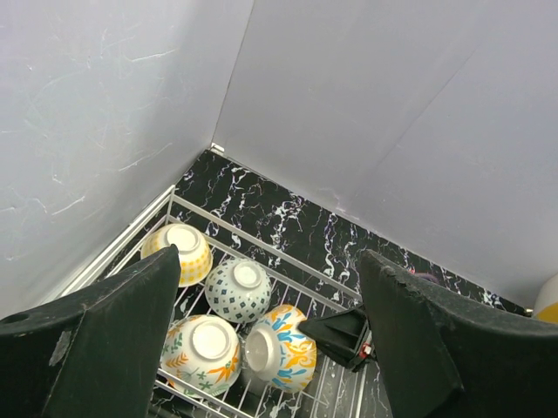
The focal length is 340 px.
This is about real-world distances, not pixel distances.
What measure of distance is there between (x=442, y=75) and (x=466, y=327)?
72.8 cm

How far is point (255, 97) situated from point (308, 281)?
1.445ft

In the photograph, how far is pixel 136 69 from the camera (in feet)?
1.48

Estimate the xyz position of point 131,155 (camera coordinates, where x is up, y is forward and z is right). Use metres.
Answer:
(0.092, 0.559, -0.232)

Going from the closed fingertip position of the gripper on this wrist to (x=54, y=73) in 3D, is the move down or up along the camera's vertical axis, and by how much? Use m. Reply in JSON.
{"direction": "up", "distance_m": 0.156}

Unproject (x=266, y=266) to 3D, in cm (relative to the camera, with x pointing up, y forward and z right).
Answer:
(-10.7, 66.5, -1.2)

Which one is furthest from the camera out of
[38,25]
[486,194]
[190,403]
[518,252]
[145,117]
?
[518,252]

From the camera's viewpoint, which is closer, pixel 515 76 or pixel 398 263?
pixel 515 76

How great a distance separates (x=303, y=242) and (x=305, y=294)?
13.8 cm

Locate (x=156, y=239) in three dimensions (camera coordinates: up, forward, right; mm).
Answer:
(-46, 548, -186)

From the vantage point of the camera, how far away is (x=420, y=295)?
0.09 metres

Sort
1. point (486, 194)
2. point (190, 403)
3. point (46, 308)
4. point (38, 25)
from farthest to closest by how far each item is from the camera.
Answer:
1. point (486, 194)
2. point (190, 403)
3. point (38, 25)
4. point (46, 308)

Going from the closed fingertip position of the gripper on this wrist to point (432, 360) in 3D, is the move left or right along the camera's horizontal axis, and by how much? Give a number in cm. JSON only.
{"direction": "right", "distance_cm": 3.9}

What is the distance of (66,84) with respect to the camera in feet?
1.17

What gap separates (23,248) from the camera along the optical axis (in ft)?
1.41

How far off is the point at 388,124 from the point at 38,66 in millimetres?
646

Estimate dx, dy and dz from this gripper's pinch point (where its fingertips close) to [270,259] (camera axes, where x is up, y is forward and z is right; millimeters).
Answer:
(-84, 578, -2)

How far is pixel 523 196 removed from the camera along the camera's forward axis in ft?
2.48

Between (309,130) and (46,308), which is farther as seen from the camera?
(309,130)

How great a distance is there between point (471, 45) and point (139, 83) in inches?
23.07

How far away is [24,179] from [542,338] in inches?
17.73

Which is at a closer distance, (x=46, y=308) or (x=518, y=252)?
(x=46, y=308)

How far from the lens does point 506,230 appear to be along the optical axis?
814mm

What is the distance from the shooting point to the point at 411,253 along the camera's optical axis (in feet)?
2.99

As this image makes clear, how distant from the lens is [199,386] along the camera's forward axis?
453mm

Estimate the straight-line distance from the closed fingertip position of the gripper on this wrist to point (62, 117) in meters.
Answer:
0.35

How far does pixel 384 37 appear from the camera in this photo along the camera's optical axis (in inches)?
25.88
